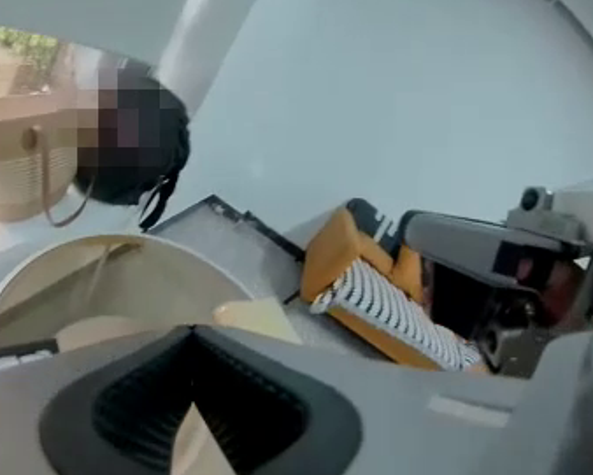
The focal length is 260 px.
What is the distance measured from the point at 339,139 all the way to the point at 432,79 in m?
0.71

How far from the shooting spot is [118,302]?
0.59 meters

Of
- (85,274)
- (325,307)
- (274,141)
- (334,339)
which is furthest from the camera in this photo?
(274,141)

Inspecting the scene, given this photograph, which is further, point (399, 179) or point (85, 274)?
point (399, 179)

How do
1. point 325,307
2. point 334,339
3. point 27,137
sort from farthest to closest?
1. point 334,339
2. point 325,307
3. point 27,137

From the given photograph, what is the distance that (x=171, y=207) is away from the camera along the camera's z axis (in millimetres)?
1219

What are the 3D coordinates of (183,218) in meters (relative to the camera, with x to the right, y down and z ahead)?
(-0.687, -0.111, 1.529)

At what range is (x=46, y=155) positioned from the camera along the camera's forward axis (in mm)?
335

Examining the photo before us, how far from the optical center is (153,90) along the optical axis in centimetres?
53.1

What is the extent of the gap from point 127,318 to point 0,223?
1.341ft

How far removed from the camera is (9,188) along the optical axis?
0.30 metres

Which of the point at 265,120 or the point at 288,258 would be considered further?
the point at 288,258

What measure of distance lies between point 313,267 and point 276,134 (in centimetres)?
89.7

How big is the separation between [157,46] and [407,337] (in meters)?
1.64

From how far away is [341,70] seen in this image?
153.3cm

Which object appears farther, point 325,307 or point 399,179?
point 399,179

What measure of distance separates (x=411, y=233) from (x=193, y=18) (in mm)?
923

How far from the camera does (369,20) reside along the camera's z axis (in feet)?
4.58

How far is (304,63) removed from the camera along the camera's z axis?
151.7 cm

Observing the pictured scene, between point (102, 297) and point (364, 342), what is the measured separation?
4.711 feet

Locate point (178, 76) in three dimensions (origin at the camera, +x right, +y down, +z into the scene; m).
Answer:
(-0.366, -0.547, 0.724)

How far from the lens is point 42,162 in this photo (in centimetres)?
33.5

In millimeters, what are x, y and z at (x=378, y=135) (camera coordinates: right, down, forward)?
(548, -629, 1697)
